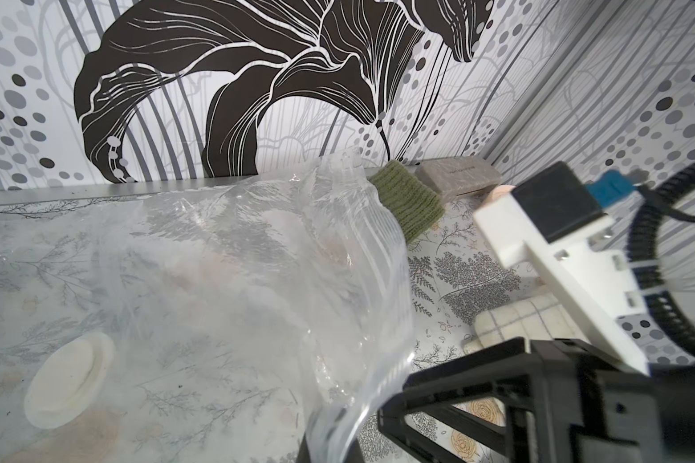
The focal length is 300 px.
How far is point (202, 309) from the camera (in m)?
0.31
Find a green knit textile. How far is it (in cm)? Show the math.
Pixel: (407, 198)
Opposite edges: (387, 163), (427, 228)
Apparent size = sqrt((427 - 387)**2 + (228 - 163)**2) = 76 px
Real size ~ 10.5 cm
Depth = focal length * real size / apparent size = 300 * 10.5 / 76 = 41.4 cm
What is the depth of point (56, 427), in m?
0.23
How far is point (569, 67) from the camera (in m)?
0.48
